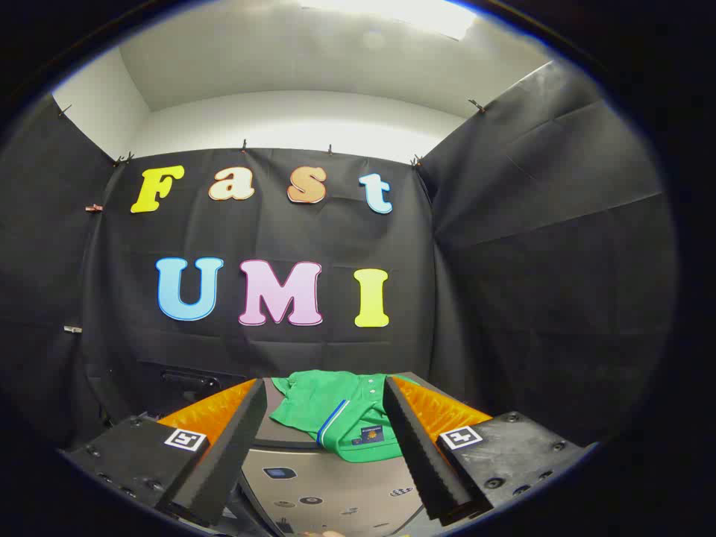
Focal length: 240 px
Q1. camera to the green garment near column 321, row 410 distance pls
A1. 0.339 meters.

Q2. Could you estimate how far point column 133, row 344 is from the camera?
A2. 0.663 meters.

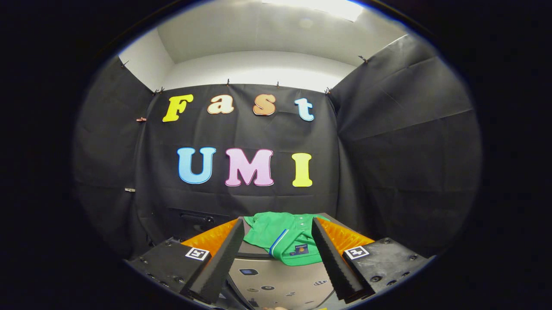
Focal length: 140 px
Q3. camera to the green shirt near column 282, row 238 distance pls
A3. 0.326 meters.

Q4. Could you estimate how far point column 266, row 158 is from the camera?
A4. 1.059 meters.

